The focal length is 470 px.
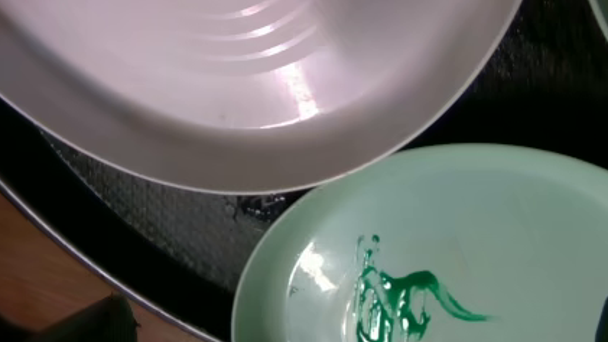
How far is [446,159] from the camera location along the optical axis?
150 millimetres

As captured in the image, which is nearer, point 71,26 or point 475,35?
point 475,35

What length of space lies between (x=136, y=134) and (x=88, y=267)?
0.076 meters

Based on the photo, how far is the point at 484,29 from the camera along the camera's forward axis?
0.121m

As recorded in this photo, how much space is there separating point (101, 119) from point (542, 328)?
0.607 ft

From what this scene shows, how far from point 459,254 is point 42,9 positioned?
17.0cm

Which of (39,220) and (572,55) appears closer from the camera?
(572,55)

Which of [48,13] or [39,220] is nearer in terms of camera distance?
[48,13]

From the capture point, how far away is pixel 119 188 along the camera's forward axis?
211 mm

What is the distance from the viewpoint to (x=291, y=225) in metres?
0.174

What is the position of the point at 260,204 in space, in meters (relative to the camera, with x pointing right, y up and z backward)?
(-0.017, -0.014, -0.198)

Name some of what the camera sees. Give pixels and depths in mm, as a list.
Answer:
- mint plate (509, 269): 168 mm
- white plate (234, 39): 157 mm
- tray (117, 189): 212 mm

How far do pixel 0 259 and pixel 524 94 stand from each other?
26.7 cm

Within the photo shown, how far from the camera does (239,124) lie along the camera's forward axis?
0.175 m

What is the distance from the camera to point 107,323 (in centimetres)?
9.3

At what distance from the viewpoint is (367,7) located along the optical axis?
139 mm

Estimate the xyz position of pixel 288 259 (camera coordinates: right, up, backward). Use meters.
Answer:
(-0.006, -0.035, -0.189)

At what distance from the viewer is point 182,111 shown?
17.8cm
